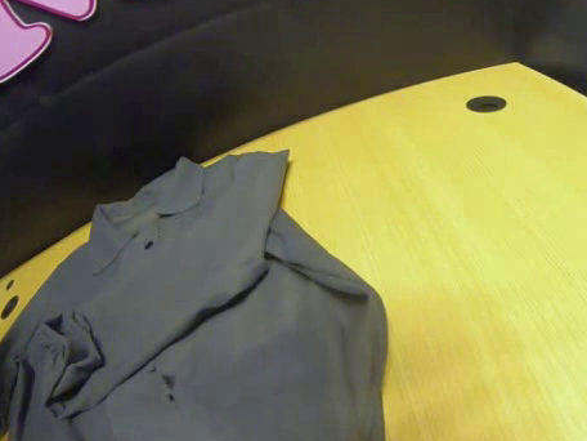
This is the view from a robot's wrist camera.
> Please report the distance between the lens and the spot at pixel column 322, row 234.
0.396 meters
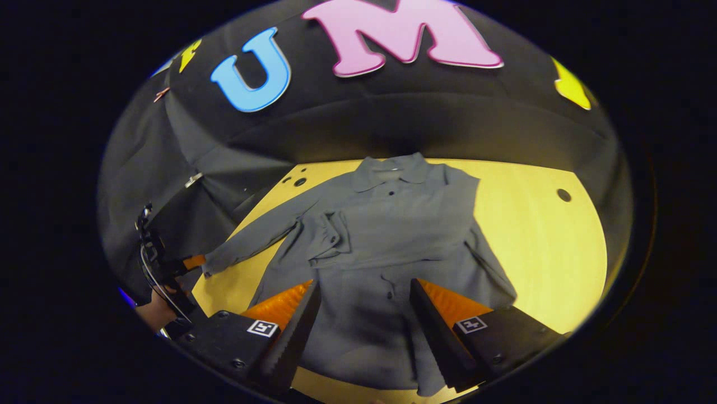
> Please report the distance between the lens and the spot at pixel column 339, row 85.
0.322 meters
